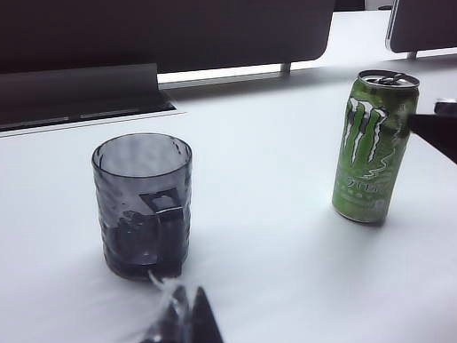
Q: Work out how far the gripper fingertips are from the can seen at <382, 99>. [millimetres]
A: 293 mm
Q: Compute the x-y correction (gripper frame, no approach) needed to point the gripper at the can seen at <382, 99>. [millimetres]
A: right: 138 mm, down: 55 mm
